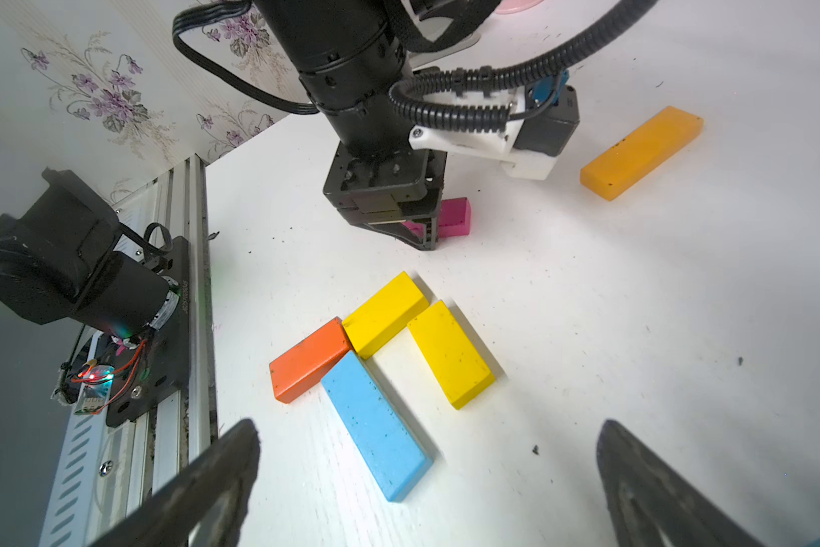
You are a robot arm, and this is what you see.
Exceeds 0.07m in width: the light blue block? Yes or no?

no

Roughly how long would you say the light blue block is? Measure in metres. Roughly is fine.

0.09m

